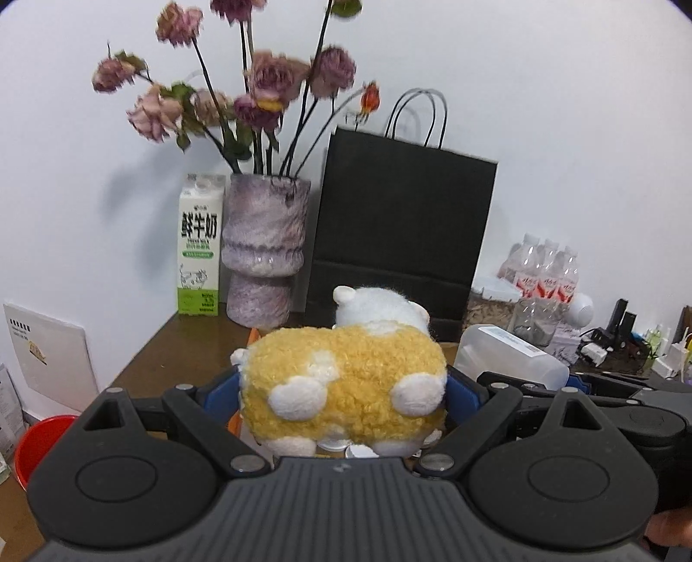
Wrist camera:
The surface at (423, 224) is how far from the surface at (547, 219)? about 33.6 centimeters
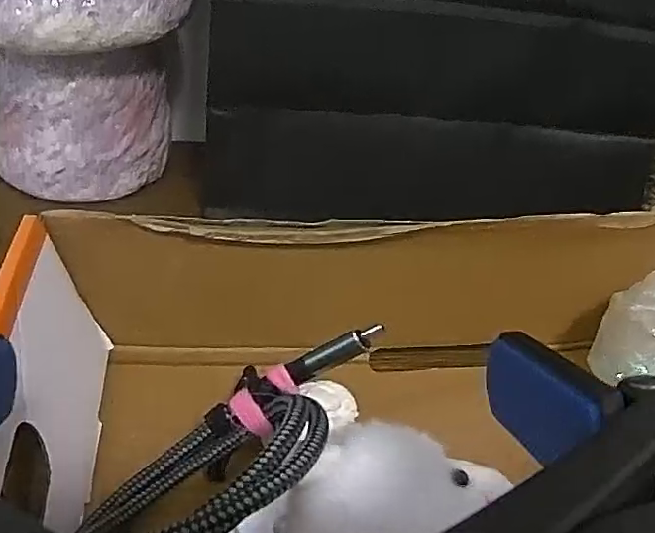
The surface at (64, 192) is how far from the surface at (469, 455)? about 26.3 centimeters
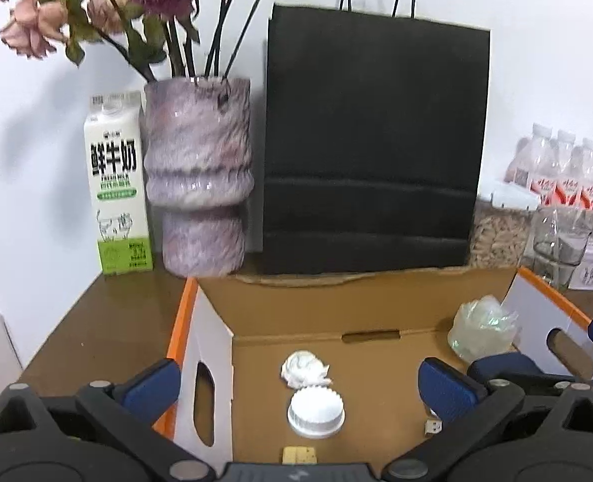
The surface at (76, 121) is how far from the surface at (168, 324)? about 36.3 centimeters
